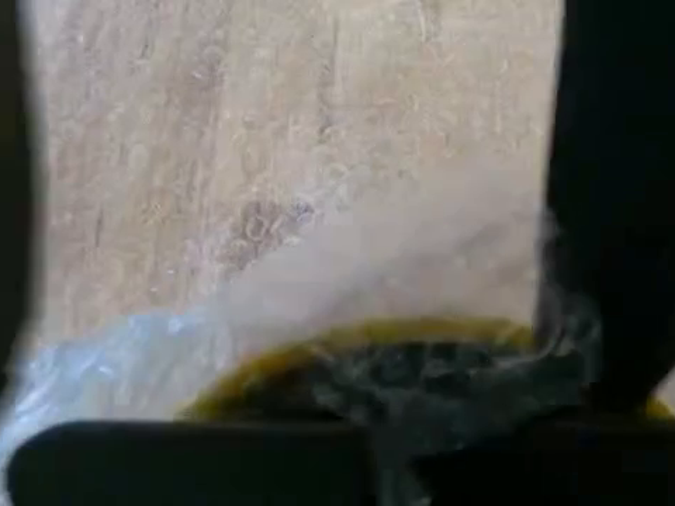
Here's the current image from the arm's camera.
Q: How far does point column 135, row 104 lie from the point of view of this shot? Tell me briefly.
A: Point column 135, row 104 is at a depth of 7.1 in.
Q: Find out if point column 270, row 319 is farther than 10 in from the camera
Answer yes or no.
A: no
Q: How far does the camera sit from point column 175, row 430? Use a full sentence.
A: Relative to the camera, point column 175, row 430 sits at a depth of 1.3 in.
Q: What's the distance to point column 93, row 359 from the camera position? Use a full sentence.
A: Relative to the camera, point column 93, row 359 sits at a depth of 6.6 in.
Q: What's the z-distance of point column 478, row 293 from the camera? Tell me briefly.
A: The camera depth at point column 478, row 293 is 6.9 in.
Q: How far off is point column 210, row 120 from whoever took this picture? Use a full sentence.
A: Seen from the camera, point column 210, row 120 lies at a depth of 7.1 in.
